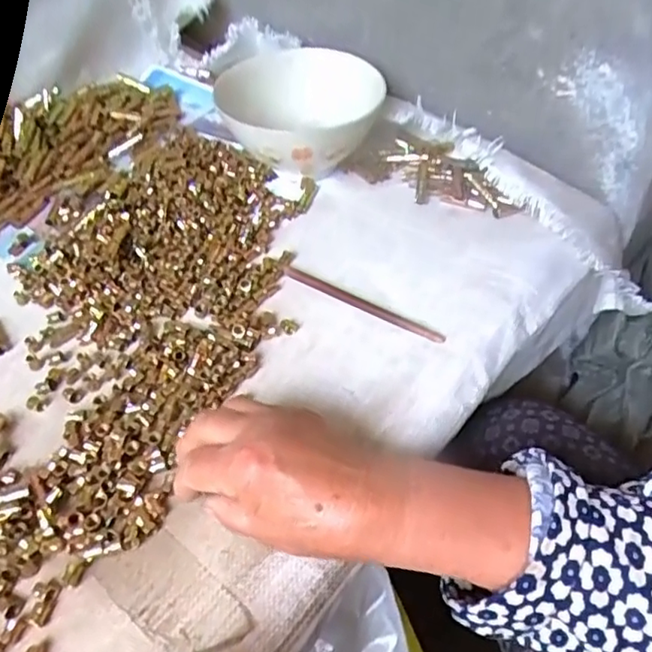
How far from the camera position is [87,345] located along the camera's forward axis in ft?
1.46

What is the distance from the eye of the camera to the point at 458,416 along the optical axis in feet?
1.24

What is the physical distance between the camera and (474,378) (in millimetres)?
396

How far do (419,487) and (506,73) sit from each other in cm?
36.7

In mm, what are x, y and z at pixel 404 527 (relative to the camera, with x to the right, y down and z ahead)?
(38, 97, 289)

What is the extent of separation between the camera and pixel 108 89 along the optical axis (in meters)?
0.65

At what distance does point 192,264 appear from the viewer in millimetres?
485

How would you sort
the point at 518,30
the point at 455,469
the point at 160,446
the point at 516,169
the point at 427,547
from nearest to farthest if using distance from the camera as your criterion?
the point at 427,547 → the point at 455,469 → the point at 160,446 → the point at 518,30 → the point at 516,169

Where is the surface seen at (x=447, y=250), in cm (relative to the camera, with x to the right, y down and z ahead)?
(9.7, -6.1, 48.1)

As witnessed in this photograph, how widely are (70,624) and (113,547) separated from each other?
0.135 ft

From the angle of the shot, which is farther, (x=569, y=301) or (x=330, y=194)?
(x=330, y=194)

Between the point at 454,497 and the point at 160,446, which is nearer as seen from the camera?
the point at 454,497

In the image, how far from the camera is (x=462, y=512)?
11.61 inches

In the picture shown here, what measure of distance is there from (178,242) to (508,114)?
1.026 ft

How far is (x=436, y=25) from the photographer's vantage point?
1.630ft

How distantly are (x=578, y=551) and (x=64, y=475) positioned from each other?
29.2cm

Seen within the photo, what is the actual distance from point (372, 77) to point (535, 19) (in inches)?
5.86

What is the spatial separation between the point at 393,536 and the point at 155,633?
0.13 metres

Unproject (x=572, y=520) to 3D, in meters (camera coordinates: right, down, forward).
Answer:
(0.117, 0.093, 0.286)

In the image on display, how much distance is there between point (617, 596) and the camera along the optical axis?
11.14 inches

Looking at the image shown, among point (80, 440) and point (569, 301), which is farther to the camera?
point (569, 301)

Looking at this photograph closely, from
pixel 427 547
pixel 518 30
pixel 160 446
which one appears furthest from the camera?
pixel 518 30

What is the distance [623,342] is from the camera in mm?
670
